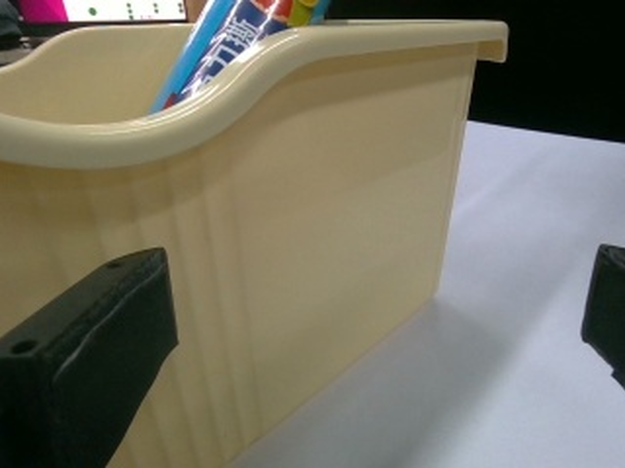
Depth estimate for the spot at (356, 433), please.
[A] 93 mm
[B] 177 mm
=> B
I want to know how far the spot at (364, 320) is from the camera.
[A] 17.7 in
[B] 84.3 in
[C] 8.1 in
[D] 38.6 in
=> C
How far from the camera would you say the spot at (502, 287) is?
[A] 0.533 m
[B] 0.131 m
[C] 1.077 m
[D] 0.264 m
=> D
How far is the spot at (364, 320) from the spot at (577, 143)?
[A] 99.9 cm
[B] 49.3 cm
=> B
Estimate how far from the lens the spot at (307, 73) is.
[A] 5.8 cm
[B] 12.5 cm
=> B
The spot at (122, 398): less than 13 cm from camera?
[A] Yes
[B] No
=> A
